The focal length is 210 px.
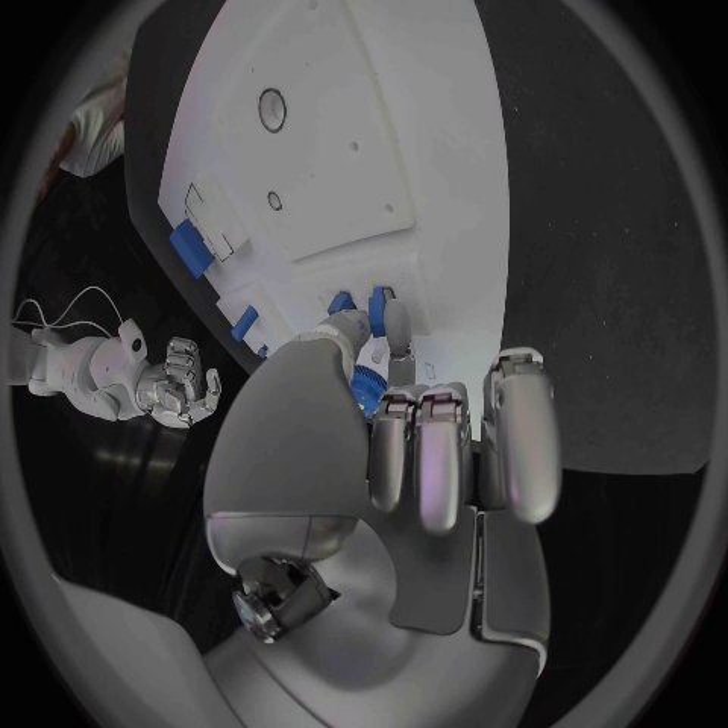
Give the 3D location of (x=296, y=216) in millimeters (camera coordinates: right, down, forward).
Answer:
(-47, -81, 121)

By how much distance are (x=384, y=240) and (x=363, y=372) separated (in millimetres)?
127

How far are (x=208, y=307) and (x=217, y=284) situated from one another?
0.521 feet

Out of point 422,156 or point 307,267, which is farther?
point 307,267

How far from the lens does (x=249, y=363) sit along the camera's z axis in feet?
1.413

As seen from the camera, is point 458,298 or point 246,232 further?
point 246,232

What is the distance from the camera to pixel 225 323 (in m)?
0.365

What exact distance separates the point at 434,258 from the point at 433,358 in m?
0.075

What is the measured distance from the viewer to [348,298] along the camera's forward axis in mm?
147

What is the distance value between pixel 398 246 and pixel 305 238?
6.6 cm

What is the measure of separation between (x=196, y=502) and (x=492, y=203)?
0.951 metres

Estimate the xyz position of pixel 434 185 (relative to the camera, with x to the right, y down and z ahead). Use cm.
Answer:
(3.5, -7.3, 8.6)

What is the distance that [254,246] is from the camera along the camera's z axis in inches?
6.49

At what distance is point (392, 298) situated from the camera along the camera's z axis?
0.131 m

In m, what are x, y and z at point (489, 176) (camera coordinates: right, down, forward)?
(0.059, -0.072, 0.072)

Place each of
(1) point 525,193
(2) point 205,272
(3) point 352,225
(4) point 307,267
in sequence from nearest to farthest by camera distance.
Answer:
(1) point 525,193, (3) point 352,225, (4) point 307,267, (2) point 205,272

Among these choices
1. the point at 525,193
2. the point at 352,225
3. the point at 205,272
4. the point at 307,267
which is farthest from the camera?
the point at 205,272

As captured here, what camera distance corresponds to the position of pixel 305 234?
0.129m

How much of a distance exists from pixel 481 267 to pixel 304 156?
0.115m

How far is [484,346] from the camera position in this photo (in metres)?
0.141

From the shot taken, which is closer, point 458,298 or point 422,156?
point 422,156

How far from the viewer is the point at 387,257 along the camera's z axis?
120 mm

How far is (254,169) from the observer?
10.6 cm
